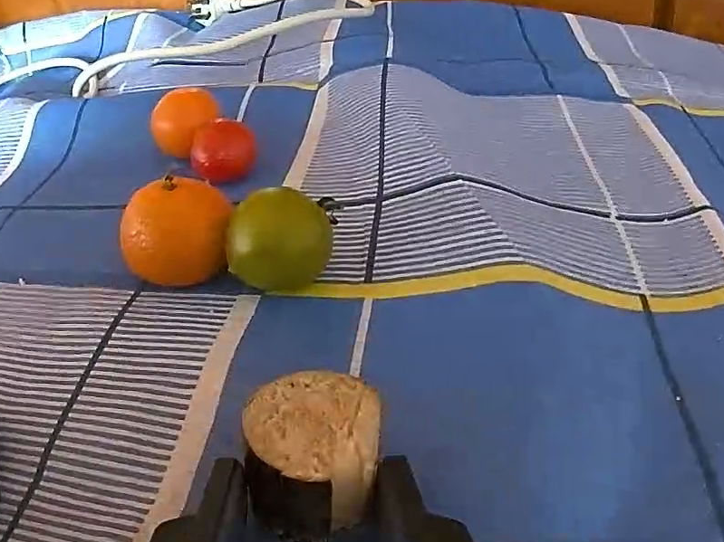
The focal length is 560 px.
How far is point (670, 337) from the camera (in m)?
0.141
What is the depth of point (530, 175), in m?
0.205
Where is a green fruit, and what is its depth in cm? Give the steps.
Pixel: (277, 242)
Edges: (226, 238), (332, 238)
Apparent span = 332 − 226 = 106 px
Actual span ≈ 3.2 cm
Depth = focal length × actual span / apparent span = 560 × 3.2 / 106 = 16.9 cm
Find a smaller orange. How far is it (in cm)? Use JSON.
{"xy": [187, 108], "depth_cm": 23.7}
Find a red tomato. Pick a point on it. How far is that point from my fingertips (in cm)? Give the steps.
Where the fingertips would meet: at (313, 478), depth ≈ 12.9 cm
Red tomato: at (222, 152), depth ≈ 22.1 cm
Forward = object depth − fingertip depth = 22.1 − 12.9 = 9.2 cm
Right of the fingertips ≈ -3.7 cm
Down from the fingertips ≈ -10.8 cm
Straight-line distance = √(forward² + right² + down²) = √(9.2² + (-3.7)² + (-10.8)²) = 14.7 cm
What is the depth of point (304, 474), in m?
0.103
